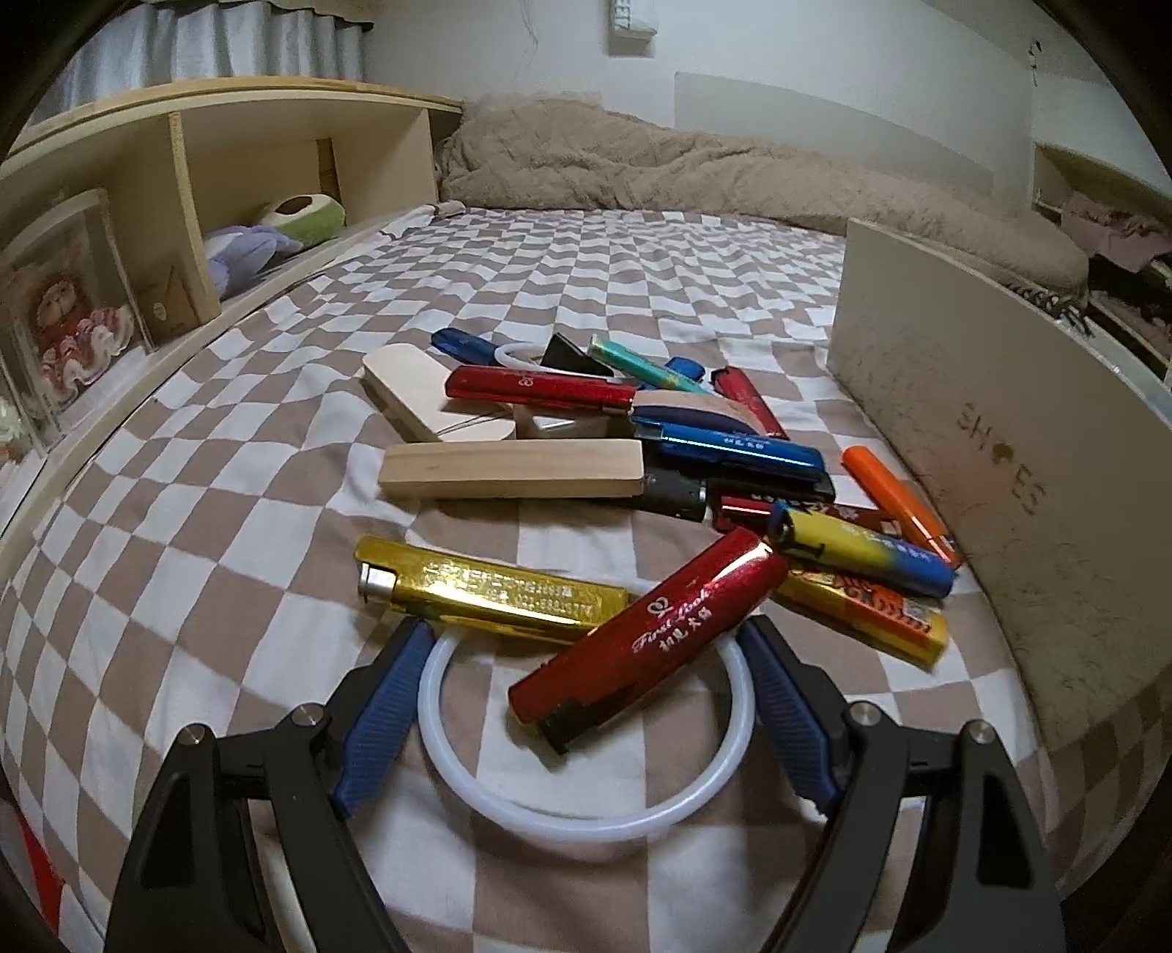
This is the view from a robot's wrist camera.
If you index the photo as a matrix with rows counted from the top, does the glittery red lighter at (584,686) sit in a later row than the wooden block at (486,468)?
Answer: Yes
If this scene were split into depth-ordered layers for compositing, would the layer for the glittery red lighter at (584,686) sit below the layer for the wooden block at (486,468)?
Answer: No
